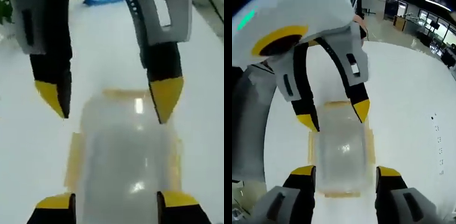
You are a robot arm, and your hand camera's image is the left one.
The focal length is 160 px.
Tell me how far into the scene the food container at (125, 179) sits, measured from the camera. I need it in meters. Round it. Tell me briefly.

In camera coordinates, the food container at (125, 179) has a depth of 0.21 meters.

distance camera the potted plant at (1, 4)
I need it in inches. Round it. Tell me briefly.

In this image, the depth of the potted plant at (1, 4) is roughly 13 inches.

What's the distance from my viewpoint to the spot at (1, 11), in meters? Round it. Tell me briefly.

Relative to the camera, the spot at (1, 11) sits at a depth of 0.36 meters.

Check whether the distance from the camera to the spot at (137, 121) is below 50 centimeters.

Yes.

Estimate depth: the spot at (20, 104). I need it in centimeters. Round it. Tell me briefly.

The spot at (20, 104) is at a depth of 31 centimeters.

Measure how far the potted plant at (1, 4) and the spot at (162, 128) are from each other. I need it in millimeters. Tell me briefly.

The distance separating the potted plant at (1, 4) and the spot at (162, 128) is roughly 586 millimeters.

